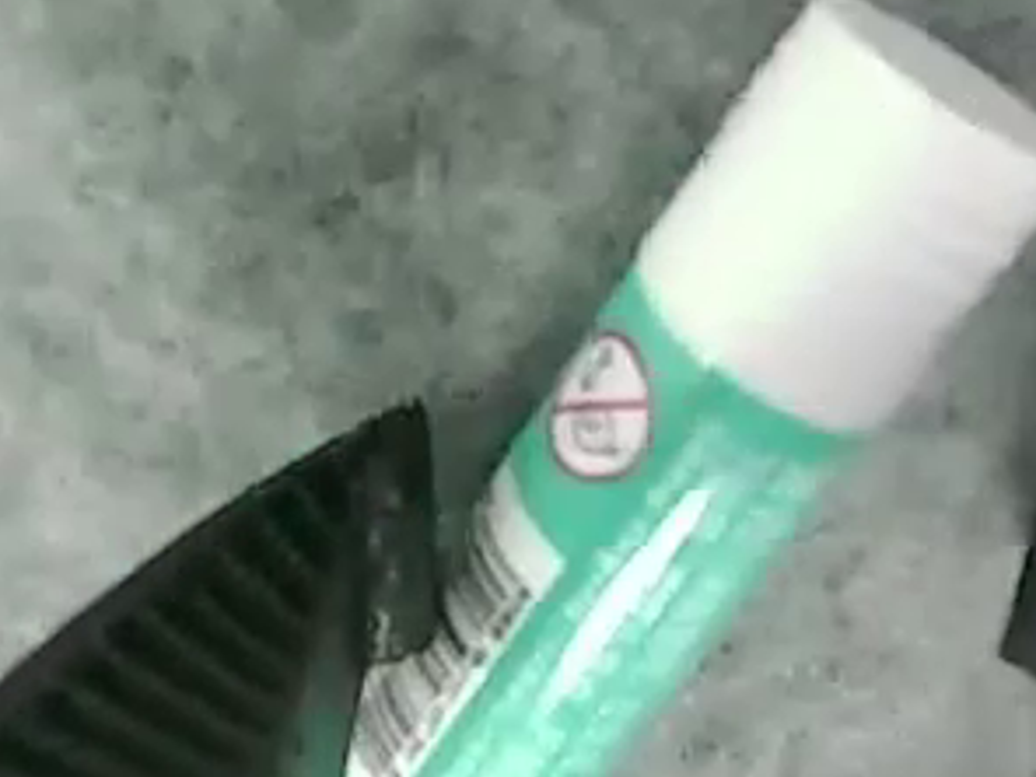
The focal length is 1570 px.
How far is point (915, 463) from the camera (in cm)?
12.2
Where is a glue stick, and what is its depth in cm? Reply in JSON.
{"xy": [873, 176], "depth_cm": 10.2}
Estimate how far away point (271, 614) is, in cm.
10.7
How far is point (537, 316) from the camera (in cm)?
12.1
